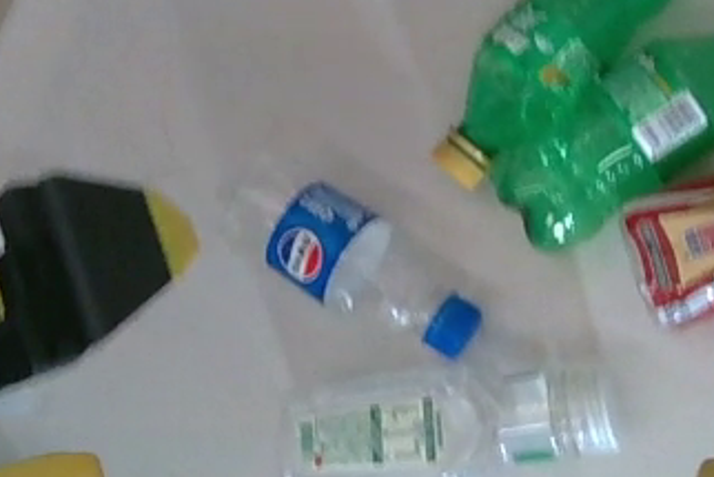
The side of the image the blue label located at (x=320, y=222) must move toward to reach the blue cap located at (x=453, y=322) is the right.
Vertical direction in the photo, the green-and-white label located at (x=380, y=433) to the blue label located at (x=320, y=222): up.
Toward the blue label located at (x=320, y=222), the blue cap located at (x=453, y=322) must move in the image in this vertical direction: up.
